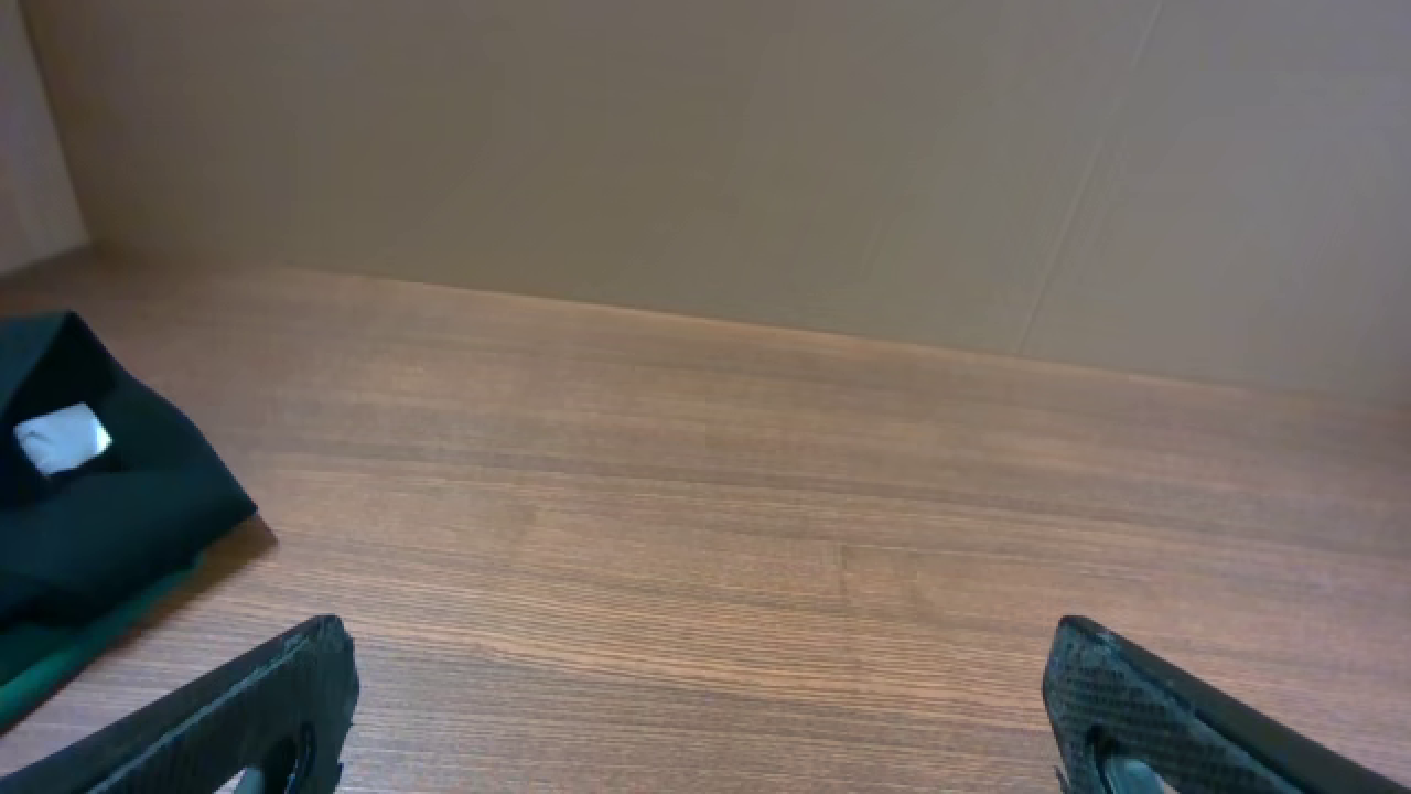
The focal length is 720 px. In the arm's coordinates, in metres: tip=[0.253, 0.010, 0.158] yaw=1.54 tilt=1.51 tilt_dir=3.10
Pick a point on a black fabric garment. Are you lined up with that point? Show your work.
Black fabric garment: pixel (100, 497)
Spot straight below the gripper: below the image
Gap right in the image ~ -0.239 m
Gap up in the image ~ 0.172 m
Image right, in the arm's axes = (cos(yaw), sin(yaw)) = (cos(1.54), sin(1.54)) = (0.031, 1.000)
Image up, in the arm's axes = (-sin(yaw), cos(yaw)) = (-1.000, 0.031)
Move = gap right * image right + gap up * image up = -0.239 * (0.031, 1.000) + 0.172 * (-1.000, 0.031) = (-0.179, -0.234) m
Target = tip + move = (0.253, 0.010) + (-0.179, -0.234) = (0.074, -0.224) m
Length of the move = sqrt((-0.179)**2 + (-0.234)**2) = 0.295 m
Lined up (within 0.02 m)? 0.295 >= 0.02, so no
